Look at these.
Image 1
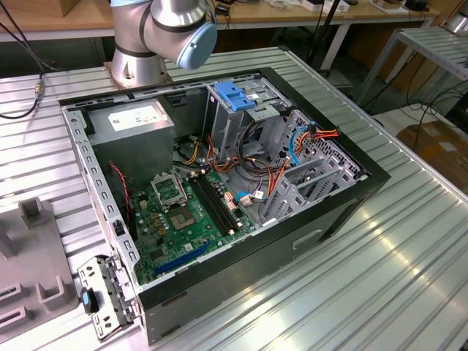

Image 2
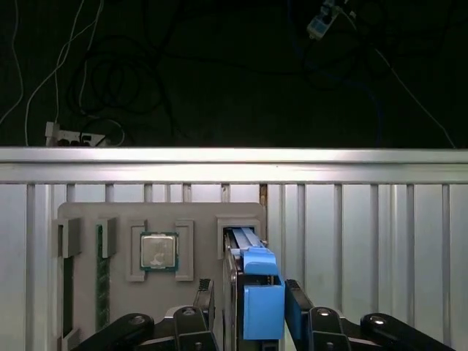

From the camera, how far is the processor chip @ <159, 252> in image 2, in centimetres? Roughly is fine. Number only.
28
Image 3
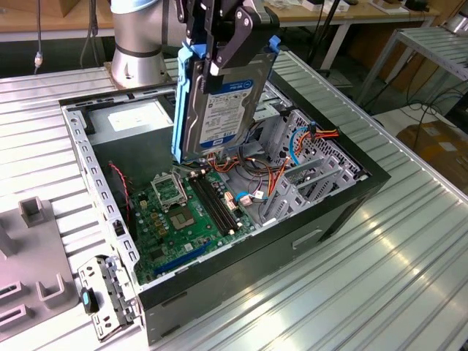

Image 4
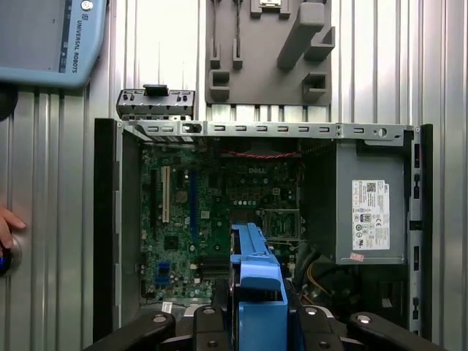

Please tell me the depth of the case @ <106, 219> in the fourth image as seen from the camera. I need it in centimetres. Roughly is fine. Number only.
29
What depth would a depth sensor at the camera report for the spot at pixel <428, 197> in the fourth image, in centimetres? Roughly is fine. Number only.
31
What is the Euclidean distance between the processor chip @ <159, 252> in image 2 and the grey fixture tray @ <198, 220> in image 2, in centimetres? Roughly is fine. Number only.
5
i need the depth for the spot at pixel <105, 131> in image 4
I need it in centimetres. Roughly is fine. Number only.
30
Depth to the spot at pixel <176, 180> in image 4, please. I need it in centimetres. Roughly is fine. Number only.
45
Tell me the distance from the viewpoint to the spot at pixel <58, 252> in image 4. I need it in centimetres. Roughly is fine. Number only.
46
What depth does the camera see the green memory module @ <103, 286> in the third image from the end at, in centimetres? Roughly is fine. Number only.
27
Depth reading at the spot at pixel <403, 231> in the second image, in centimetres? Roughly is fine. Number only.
31
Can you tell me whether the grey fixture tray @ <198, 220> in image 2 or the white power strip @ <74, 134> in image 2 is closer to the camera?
grey fixture tray
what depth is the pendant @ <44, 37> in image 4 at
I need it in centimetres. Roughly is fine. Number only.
44
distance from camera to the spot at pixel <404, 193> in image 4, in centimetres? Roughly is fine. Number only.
32
